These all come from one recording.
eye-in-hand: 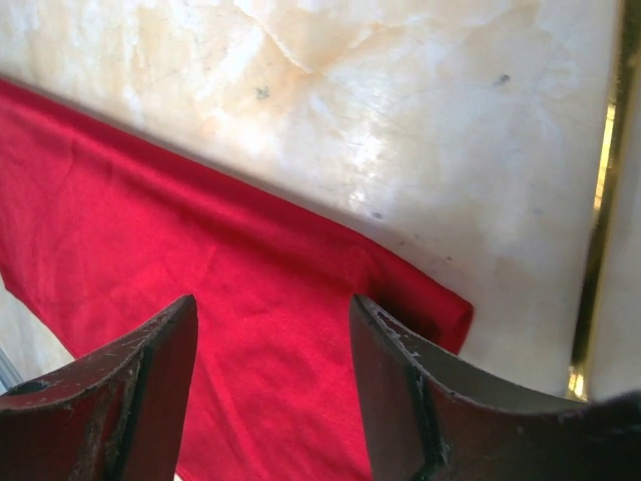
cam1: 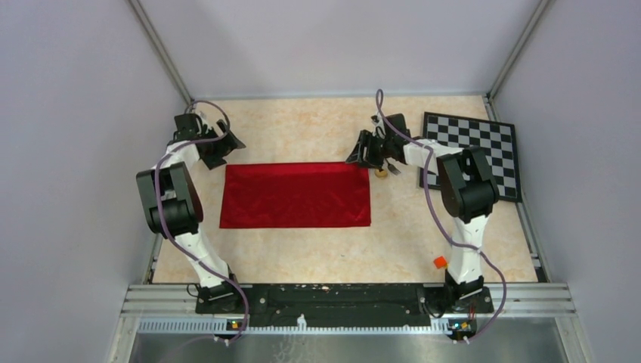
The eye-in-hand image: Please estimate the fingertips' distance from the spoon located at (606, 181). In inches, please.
3.9
